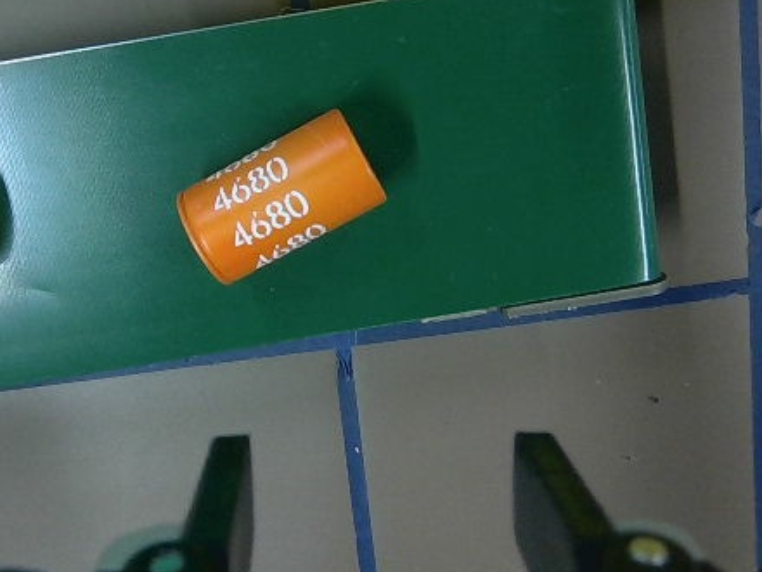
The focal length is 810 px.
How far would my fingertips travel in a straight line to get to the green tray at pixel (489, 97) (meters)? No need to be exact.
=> That's about 0.24 m.
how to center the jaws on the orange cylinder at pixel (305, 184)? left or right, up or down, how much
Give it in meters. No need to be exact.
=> 0.02 m left and 0.04 m up, then it's aligned.
